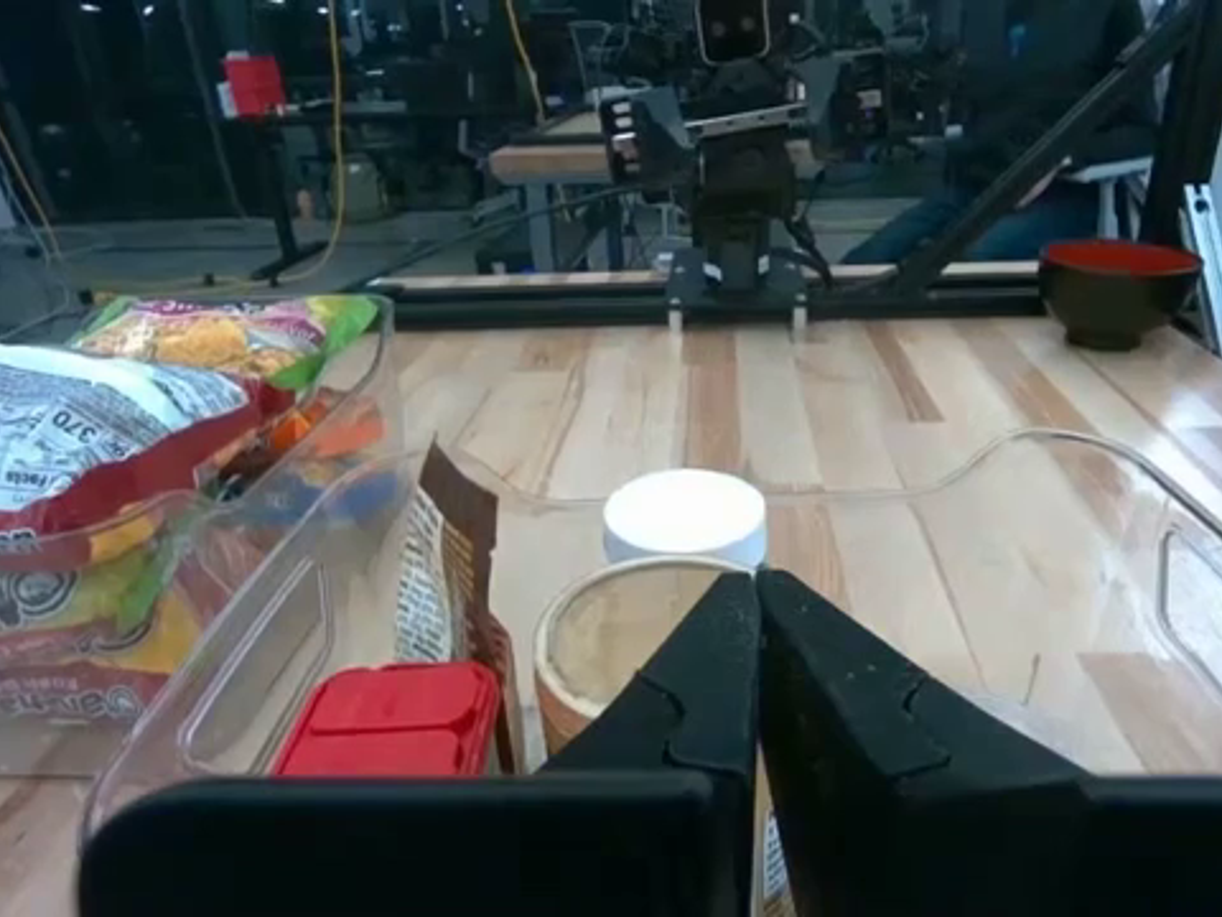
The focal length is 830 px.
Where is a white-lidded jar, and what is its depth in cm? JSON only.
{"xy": [683, 518], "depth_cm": 22.9}
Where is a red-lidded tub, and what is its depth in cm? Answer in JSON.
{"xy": [388, 719], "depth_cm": 19.5}
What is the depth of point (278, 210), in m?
4.570
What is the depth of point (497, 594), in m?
0.392
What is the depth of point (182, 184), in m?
4.579
